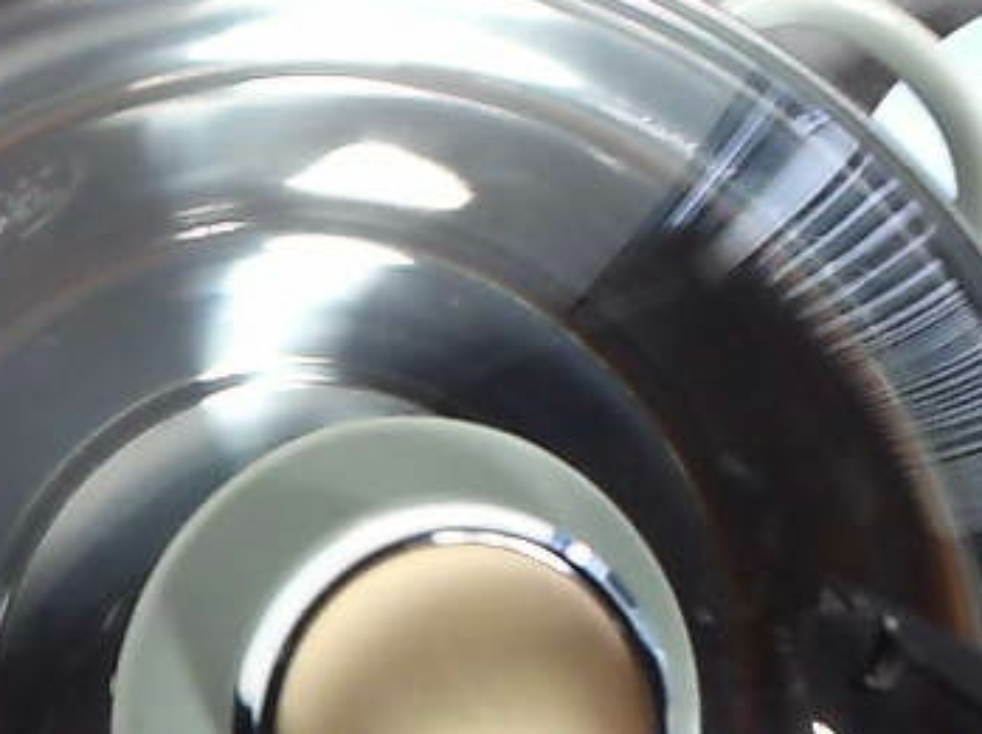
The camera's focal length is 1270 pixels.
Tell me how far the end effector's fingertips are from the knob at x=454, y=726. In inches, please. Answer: 1.2
